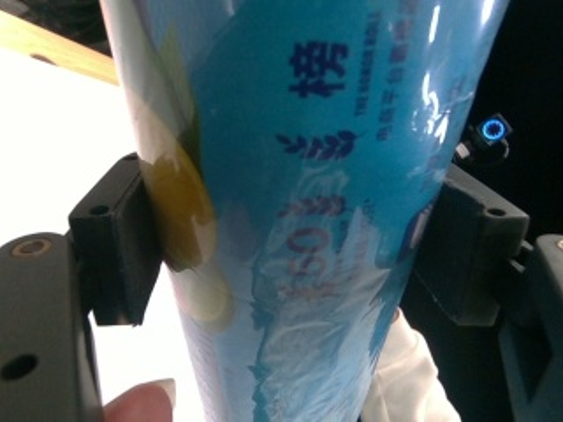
Query: Which of point (27, 127) and point (254, 269) is the camera farther from?
Result: Point (27, 127) is deeper.
Query: Depth estimate for point (48, 259), please.
Result: Roughly 6.8 cm from the viewpoint.
Query: What is the depth value of point (6, 268)?
Result: 6.6 cm, roughly.
Query: how far away is point (99, 225) from point (6, 268)
Result: They're about 1.7 cm apart.
